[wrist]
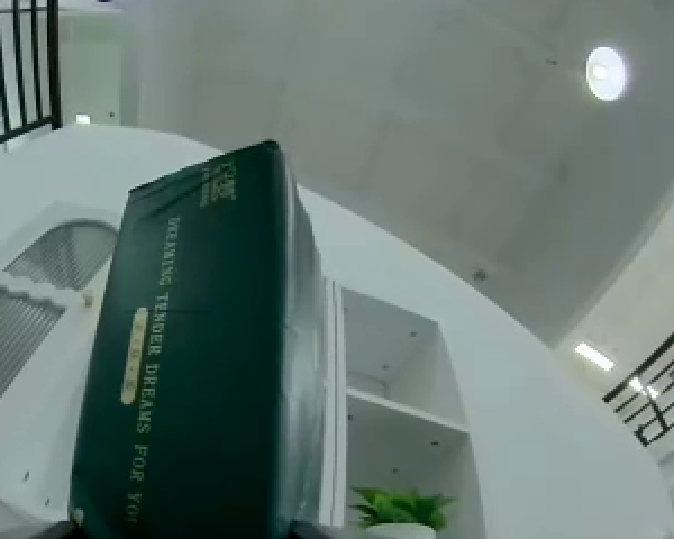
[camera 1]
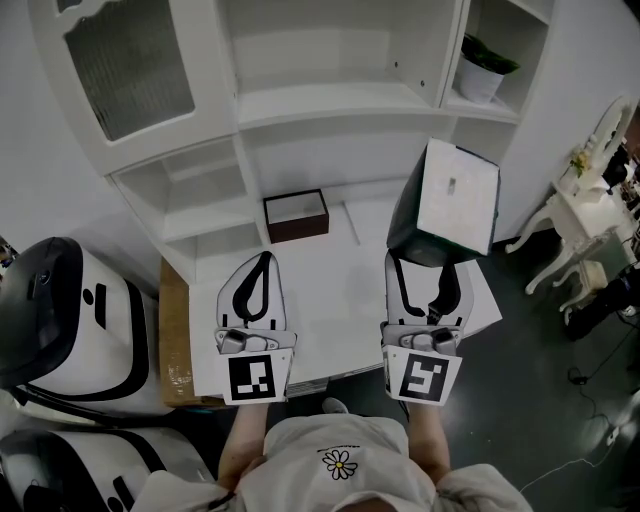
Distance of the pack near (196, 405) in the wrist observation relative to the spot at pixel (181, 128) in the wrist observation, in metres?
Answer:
~5.01 m
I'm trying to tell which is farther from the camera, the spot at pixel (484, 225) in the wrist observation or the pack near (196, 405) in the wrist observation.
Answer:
The farther one is the spot at pixel (484, 225) in the wrist observation.
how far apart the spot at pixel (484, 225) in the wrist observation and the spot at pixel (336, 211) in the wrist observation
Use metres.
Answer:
About 3.16 m apart.
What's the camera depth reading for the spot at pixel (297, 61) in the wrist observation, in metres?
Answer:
Roughly 3.95 m from the viewpoint.
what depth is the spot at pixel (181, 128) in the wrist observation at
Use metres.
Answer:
Its depth is about 4.27 m.
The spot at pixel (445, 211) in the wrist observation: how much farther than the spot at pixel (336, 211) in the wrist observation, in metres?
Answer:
by 2.53 m
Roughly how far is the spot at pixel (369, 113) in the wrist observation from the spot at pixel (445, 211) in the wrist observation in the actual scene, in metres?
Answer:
That's roughly 1.44 m.
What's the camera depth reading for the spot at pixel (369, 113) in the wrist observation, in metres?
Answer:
About 4.21 m from the camera.
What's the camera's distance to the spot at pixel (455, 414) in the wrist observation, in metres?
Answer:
Approximately 0.66 m.
